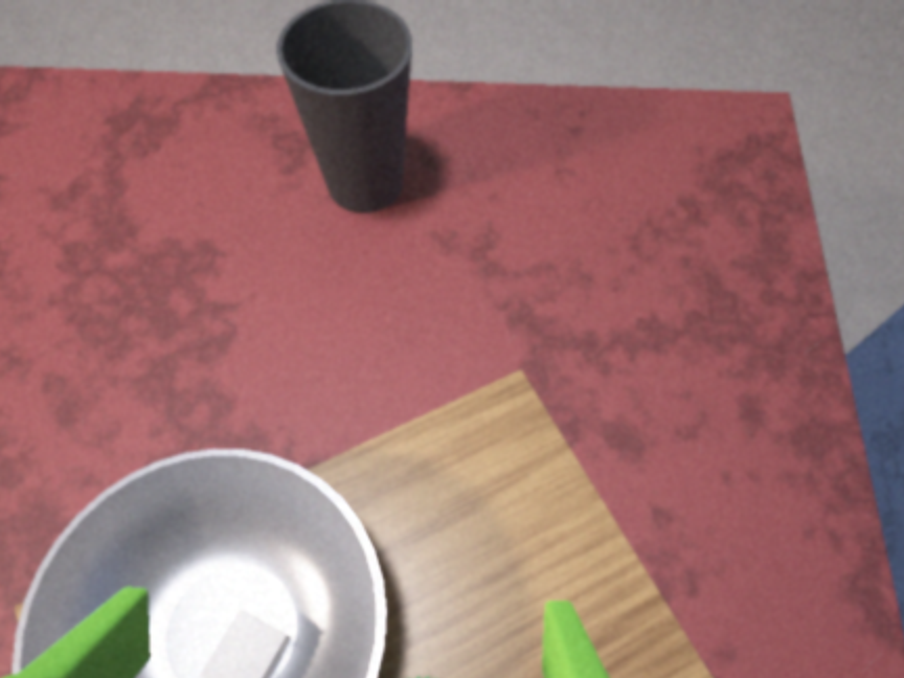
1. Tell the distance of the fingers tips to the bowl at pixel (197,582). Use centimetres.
26 cm.
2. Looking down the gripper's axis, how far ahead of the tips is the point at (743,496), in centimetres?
25 cm.
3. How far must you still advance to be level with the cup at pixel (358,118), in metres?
0.27 m.
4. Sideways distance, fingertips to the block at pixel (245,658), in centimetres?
Left by 8 cm.
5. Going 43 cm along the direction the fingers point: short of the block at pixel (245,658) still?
No.
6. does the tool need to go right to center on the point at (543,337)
Yes.
